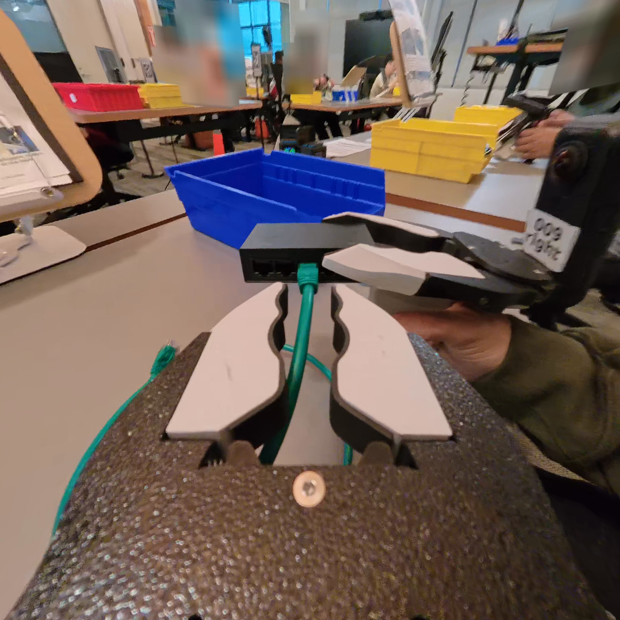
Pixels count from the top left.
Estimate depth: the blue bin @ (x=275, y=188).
550 millimetres
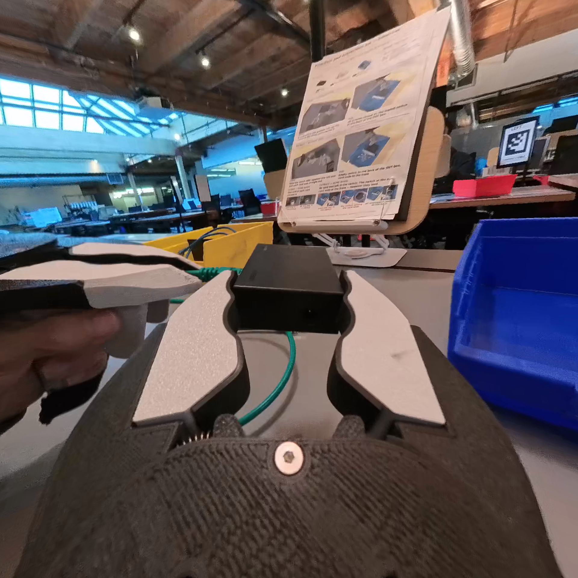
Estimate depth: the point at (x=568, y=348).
235 millimetres
